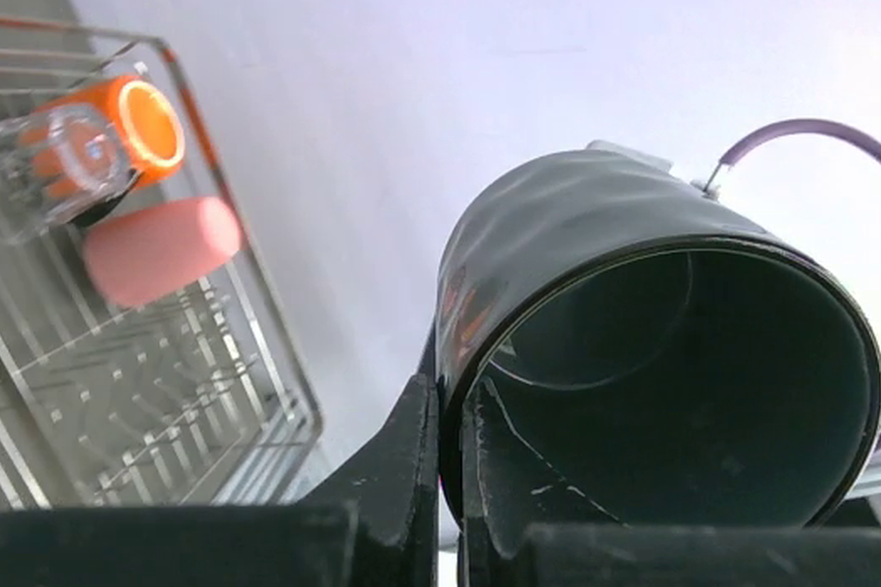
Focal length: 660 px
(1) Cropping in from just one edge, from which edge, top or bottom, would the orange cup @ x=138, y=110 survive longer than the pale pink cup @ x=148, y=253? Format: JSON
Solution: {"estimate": "bottom"}
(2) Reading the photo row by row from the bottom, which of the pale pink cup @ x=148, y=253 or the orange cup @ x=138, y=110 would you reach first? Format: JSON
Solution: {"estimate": "the pale pink cup"}
